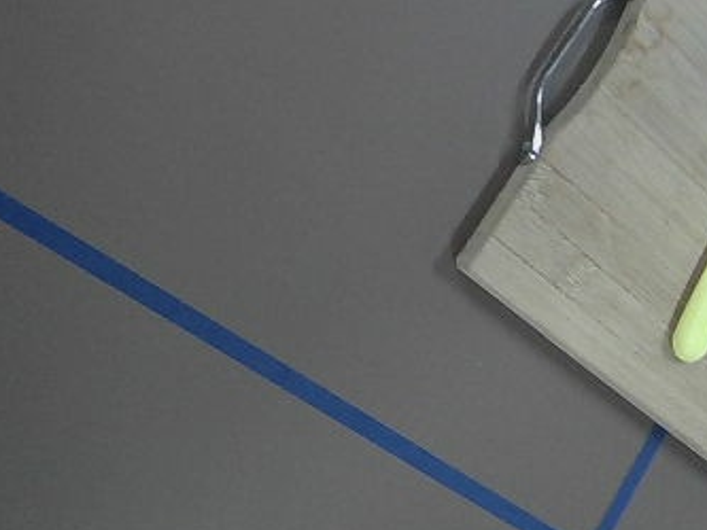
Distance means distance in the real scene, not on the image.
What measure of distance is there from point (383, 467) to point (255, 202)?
0.14m

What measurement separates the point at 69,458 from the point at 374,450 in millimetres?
140

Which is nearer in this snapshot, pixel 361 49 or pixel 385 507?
pixel 361 49

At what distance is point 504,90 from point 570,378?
0.505 feet

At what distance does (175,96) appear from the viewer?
1.383 ft

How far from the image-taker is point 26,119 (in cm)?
40.3

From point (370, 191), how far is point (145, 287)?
110mm

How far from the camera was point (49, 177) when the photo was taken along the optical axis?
0.41 m

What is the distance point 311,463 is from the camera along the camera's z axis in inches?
18.43

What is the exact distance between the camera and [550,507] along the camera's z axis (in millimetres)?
518

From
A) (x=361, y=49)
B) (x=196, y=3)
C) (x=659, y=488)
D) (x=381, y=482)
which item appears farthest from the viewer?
(x=659, y=488)

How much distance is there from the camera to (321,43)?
439mm

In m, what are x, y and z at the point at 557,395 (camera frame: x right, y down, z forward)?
(0.106, 0.068, 0.510)

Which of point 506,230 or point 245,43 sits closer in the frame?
point 245,43

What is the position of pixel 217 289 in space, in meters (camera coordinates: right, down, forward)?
(-0.060, 0.011, 0.440)

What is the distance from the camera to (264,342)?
17.78 inches

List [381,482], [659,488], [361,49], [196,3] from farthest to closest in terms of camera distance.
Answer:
[659,488] → [381,482] → [361,49] → [196,3]

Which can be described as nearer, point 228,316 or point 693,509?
point 228,316

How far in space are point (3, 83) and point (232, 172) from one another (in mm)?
99

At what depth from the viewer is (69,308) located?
0.42 m

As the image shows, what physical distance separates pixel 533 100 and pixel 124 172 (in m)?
0.20

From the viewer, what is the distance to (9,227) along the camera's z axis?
0.41 meters

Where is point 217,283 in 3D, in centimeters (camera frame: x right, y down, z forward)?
(-6.0, 0.8, 44.0)
